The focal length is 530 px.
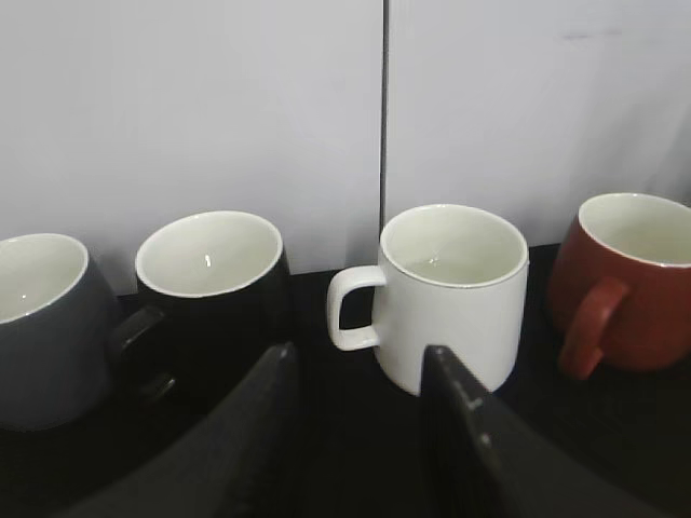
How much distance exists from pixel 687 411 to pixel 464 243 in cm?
14.8

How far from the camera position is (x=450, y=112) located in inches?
13.87

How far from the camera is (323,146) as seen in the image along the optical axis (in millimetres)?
352

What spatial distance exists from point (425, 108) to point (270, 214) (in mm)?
129

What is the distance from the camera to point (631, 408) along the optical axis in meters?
0.289

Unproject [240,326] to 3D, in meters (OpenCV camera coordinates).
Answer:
(-0.055, 0.045, 0.278)

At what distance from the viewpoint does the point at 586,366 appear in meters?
0.287

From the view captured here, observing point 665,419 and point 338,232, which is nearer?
point 665,419

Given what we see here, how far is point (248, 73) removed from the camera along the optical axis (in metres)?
0.316

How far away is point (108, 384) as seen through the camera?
1.005ft

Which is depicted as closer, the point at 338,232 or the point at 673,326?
the point at 673,326

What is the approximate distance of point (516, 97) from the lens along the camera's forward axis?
0.354 m

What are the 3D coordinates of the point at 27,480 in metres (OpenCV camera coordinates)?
(-0.158, 0.119, 0.265)

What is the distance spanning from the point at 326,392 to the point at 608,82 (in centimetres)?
27.4

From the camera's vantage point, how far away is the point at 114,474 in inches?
10.56

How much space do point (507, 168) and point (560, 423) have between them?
0.596 ft

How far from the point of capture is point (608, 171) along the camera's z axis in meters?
0.402

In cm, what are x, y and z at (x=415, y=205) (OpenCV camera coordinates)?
(5.1, -2.6, 39.2)

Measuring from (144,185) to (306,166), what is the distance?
0.107 m

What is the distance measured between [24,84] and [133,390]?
0.593 ft
